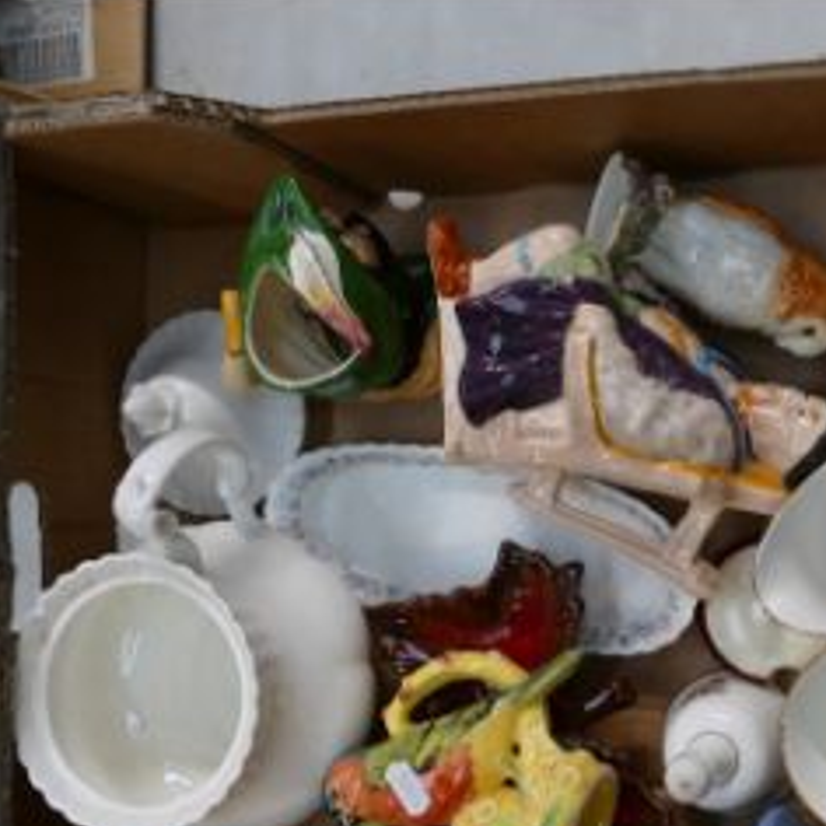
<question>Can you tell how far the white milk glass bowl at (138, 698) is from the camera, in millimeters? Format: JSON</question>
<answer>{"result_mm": 697}</answer>
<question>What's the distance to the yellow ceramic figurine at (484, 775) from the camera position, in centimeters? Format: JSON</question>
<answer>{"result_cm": 65.6}</answer>
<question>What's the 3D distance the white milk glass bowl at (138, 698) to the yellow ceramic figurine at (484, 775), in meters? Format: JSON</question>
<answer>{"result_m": 0.146}</answer>
